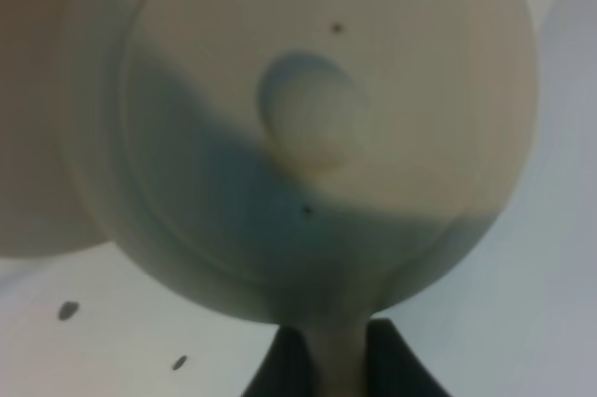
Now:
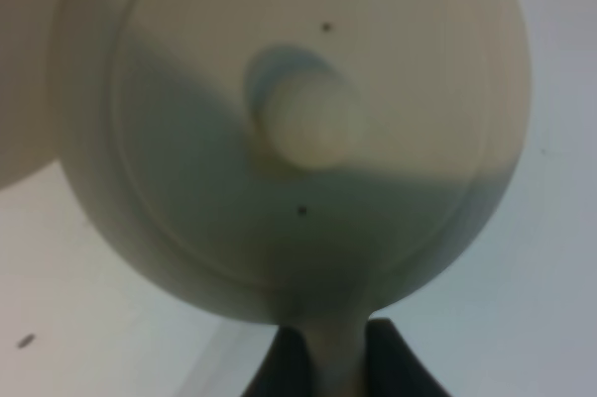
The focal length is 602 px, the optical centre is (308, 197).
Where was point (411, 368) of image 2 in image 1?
on the gripper
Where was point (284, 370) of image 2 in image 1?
on the gripper
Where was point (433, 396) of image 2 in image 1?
on the gripper
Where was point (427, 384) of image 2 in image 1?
on the gripper
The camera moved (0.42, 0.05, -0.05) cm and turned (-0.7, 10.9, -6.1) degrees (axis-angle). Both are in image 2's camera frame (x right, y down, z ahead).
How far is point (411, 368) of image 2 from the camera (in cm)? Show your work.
In image 1: it moves with the camera, so can't triangulate
Estimated depth ≈ 9.5 cm
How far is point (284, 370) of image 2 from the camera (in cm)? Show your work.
In image 1: it moves with the camera, so can't triangulate
Estimated depth ≈ 9.6 cm
